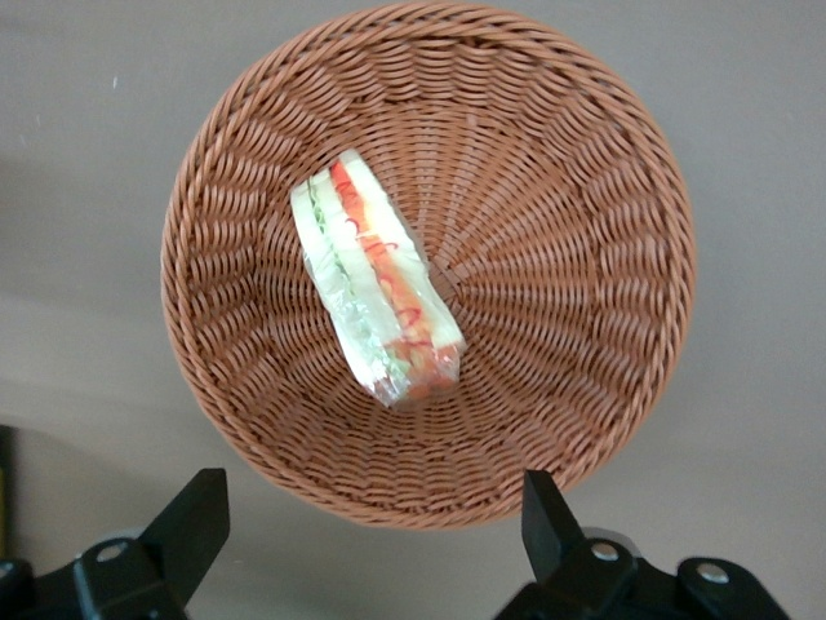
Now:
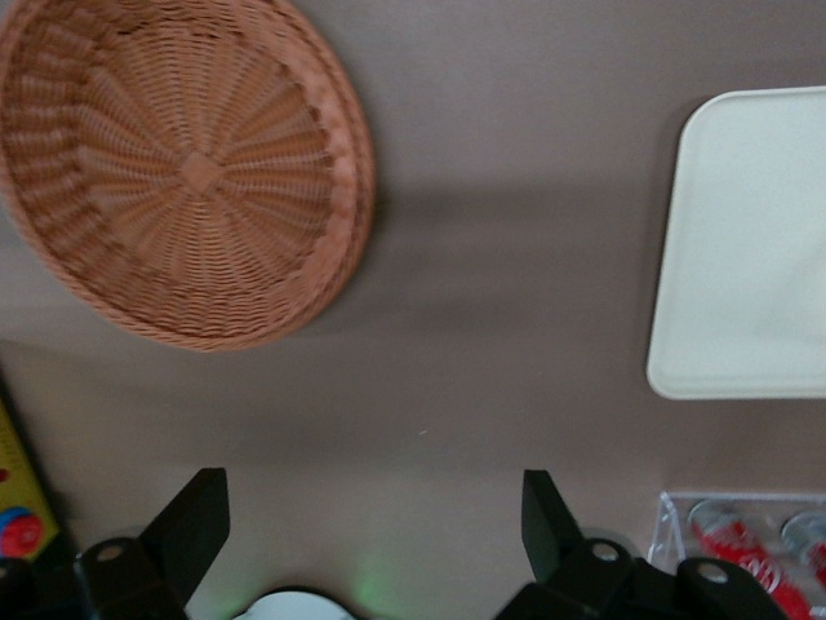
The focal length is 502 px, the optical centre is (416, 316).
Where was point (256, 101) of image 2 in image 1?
[525, 217]
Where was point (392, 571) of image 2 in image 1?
out of view
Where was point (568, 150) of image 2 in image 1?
out of view
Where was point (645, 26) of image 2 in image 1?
out of view
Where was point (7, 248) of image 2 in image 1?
[101, 315]
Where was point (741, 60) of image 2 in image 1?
out of view
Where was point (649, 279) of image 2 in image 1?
out of view
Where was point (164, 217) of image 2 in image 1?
hidden
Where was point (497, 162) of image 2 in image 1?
[783, 353]
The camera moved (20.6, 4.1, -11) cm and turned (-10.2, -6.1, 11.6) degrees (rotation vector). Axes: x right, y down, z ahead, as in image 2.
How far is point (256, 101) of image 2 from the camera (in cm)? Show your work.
Same point in image 1: (525, 217)
Lens distortion: small
Corrected for the turn = (525, 217) rotated by (10.2, 6.1, -11.6) degrees = (557, 88)
Disparity in x = 557 - 256 = 301 px
Pixels from centre = 557 - 416 = 141 px
Depth = (focal length · move right - pixels from centre · move ahead) / disparity = (502 · 20.6 - 141 · (-11)) / 301 = (10341.2 - (-1551)) / 301 = 11892.2 / 301 = 39.5 cm
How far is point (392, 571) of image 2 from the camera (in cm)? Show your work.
Same point in image 1: out of view, so can't triangulate
Estimated depth ≈ 60.7 cm
